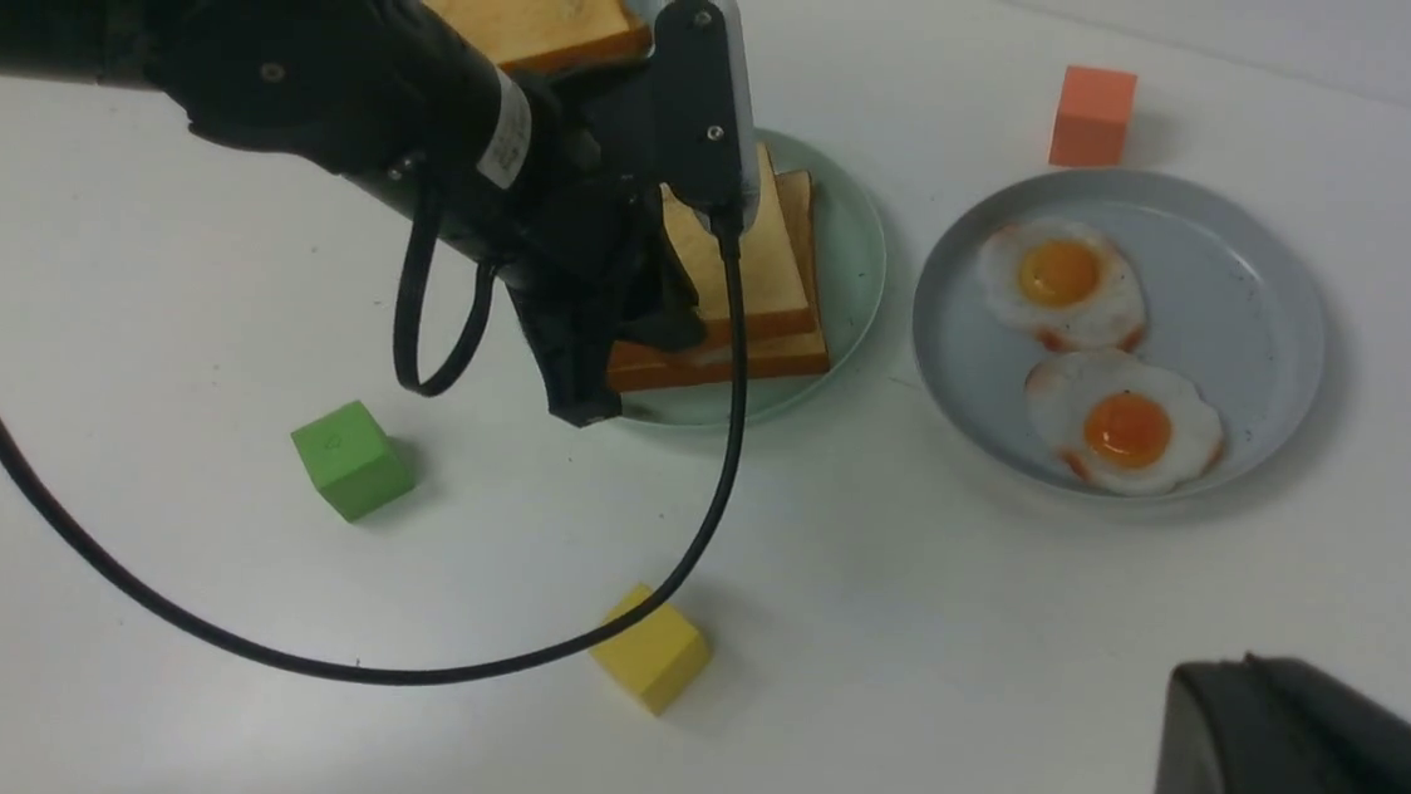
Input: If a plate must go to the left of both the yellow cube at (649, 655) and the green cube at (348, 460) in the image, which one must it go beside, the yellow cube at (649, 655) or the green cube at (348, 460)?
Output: the green cube
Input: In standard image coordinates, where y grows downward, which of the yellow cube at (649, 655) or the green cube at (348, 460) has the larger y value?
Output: the yellow cube
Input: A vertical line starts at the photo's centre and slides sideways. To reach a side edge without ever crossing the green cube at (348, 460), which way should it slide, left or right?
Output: right
